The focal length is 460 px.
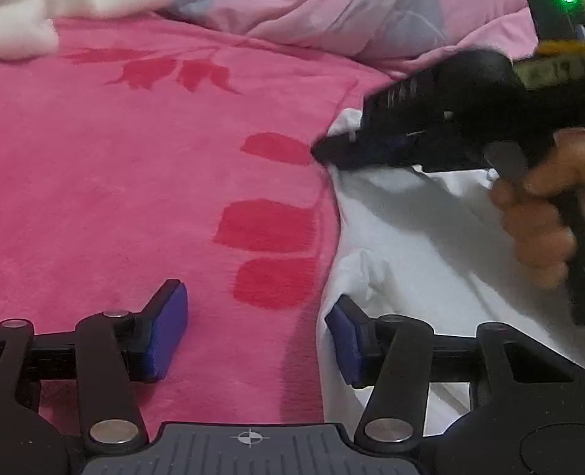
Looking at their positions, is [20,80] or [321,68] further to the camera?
[321,68]

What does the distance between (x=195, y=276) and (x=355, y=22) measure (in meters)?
0.37

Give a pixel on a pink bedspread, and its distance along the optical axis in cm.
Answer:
(2, 183), 16.4 cm

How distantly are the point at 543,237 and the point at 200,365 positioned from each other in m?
0.17

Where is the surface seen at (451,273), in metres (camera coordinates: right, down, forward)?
(0.073, 0.018, 0.206)

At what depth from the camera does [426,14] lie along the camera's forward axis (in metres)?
0.46

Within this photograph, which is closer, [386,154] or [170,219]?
[170,219]

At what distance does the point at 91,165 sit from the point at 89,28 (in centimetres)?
20.9

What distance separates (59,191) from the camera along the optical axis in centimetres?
17.5

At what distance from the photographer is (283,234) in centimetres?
20.8

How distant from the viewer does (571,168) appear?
19.3 cm

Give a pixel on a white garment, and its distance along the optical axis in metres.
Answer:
[423,251], 0.214 metres

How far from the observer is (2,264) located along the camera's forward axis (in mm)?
133

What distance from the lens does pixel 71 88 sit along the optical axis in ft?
0.82

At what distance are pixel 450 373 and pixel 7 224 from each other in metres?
0.15

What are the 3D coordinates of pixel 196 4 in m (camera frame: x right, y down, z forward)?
(-0.093, -0.230, 0.411)

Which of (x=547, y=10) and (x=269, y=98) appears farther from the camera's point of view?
(x=269, y=98)

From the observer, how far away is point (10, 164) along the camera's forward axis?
175 millimetres

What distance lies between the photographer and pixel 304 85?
1.259 feet
